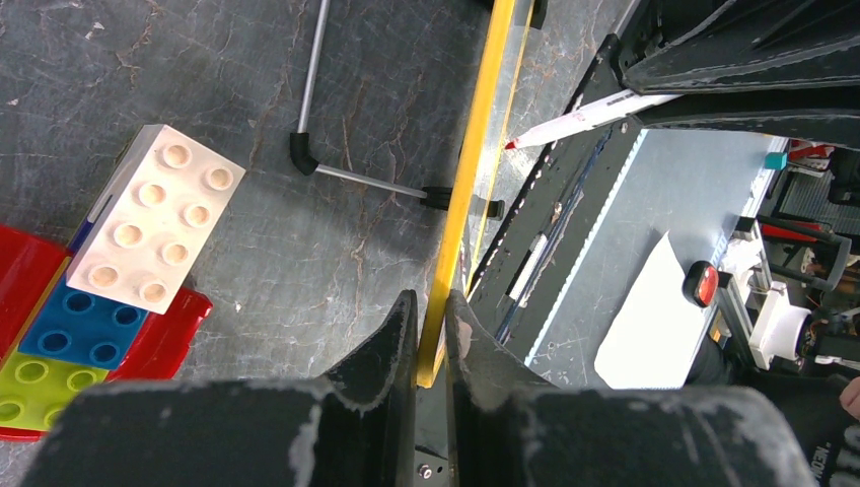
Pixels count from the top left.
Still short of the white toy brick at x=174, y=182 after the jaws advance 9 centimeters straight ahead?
no
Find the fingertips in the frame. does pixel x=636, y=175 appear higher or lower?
higher
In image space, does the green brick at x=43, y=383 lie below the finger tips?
yes
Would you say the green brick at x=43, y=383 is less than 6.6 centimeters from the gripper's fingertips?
no
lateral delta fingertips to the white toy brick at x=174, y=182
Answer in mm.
93 millimeters to the left
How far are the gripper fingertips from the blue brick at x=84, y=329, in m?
0.132 meters
